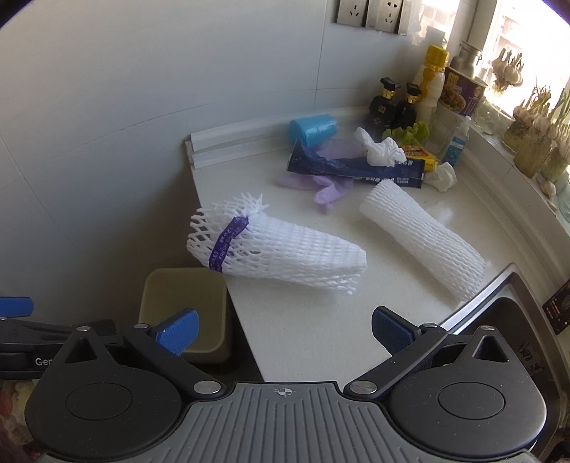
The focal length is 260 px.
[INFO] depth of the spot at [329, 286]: 29.4 cm
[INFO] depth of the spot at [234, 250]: 27.7 cm
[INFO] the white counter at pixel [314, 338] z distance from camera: 28.6 cm
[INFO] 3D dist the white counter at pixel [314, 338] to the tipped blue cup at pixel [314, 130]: 33.7 cm
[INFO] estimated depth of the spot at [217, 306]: 75.6 cm
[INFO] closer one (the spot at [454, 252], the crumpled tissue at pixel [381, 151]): the spot at [454, 252]
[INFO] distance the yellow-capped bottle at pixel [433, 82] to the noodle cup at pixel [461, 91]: 9.3 cm
